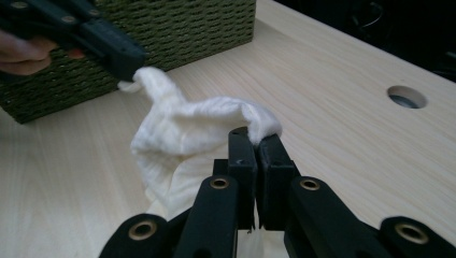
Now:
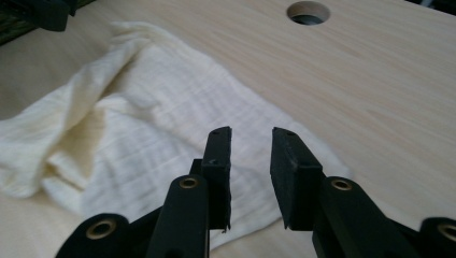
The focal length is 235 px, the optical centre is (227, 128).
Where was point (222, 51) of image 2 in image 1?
[336, 116]
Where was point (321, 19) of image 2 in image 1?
[415, 104]
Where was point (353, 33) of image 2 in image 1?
[452, 123]
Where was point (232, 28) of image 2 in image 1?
[342, 98]
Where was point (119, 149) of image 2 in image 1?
hidden
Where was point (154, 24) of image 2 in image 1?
[273, 81]
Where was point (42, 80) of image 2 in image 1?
hidden
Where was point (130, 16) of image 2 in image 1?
[251, 71]
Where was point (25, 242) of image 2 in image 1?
hidden
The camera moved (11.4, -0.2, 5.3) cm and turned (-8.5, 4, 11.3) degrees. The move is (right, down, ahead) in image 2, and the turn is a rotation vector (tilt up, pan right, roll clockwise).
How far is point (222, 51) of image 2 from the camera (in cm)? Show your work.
In image 1: (336, 116)
Lens distortion: small
With the camera's turn undone = (336, 116) rotated by (8.5, -4, -11.3) degrees = (311, 62)
Disparity in x = 311 - 222 = 89 px
Pixels from centre = 311 - 227 = 84 px
Depth = (focal length * move right - pixels from centre * move ahead) / disparity = (235 * 11.4 - 84 * 5.3) / 89 = (2679 - 445.2) / 89 = 2233.8 / 89 = 25.1 cm
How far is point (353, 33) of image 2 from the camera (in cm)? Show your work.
In image 1: (452, 123)
Lens distortion: small
With the camera's turn undone = (452, 123) rotated by (8.5, -4, -11.3) degrees = (420, 48)
Disparity in x = 420 - 353 = 67 px
Pixels from centre = 420 - 227 = 193 px
Depth = (focal length * move right - pixels from centre * move ahead) / disparity = (235 * 11.4 - 193 * 5.3) / 67 = (2679 - 1022.9) / 67 = 1656.1 / 67 = 24.7 cm
